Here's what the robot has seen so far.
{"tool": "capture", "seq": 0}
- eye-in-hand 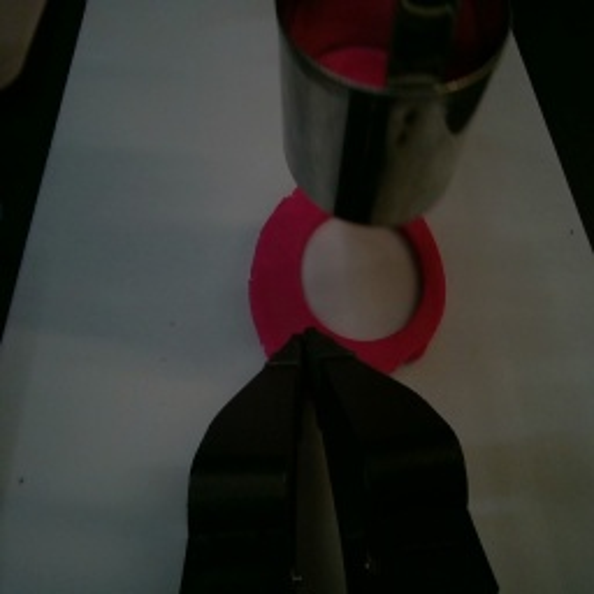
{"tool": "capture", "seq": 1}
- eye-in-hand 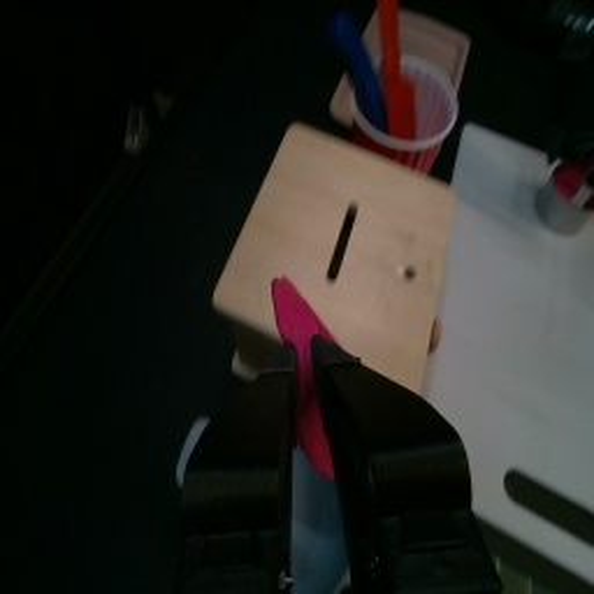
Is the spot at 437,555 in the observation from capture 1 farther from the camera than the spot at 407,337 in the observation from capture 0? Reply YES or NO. NO
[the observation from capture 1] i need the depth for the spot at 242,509 7.0 centimetres
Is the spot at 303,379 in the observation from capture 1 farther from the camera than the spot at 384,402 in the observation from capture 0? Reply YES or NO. YES
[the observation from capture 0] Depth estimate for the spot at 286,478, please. 7.2 centimetres
